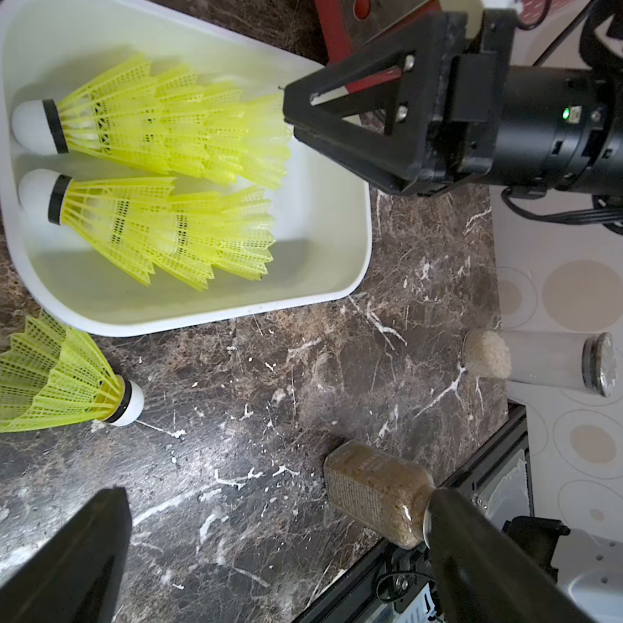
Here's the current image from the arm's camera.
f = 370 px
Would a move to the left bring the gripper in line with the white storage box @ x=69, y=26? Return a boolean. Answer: true
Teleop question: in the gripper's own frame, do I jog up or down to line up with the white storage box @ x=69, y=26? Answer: It's up.
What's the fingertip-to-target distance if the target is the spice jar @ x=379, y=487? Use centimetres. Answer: Roughly 24.8 cm.
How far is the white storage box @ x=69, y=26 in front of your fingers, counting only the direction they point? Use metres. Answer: Estimated 0.167 m.
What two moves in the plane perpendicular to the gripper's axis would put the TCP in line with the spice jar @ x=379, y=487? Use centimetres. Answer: Aligning the claw with the spice jar @ x=379, y=487 in the gripper frame takes 8.5 cm to the right and 18.3 cm down.
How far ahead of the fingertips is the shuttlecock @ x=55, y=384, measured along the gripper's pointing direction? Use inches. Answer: Looks like 3.0 in.
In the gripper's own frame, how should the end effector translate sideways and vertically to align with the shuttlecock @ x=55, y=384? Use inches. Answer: It's 4.1 in to the left and 1.0 in down in the gripper's frame.
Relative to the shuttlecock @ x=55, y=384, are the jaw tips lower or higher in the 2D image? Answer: The jaw tips are lower in the 2D image.
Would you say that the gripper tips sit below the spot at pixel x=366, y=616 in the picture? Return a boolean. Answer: False.
